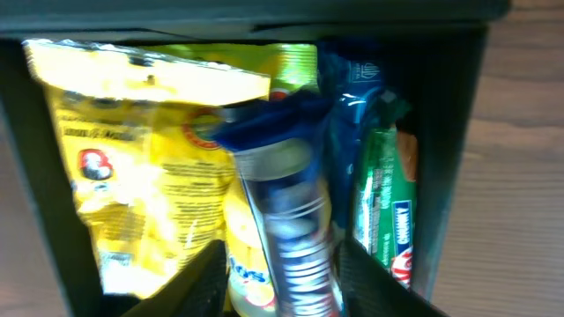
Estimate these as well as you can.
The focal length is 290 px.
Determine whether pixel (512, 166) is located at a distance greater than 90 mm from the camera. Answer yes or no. Yes.
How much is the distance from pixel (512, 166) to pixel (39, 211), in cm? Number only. 26.8
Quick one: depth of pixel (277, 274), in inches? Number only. 4.7
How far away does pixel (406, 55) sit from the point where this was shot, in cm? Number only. 13.6
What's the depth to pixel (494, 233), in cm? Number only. 19.0
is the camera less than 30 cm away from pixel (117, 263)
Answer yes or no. Yes.
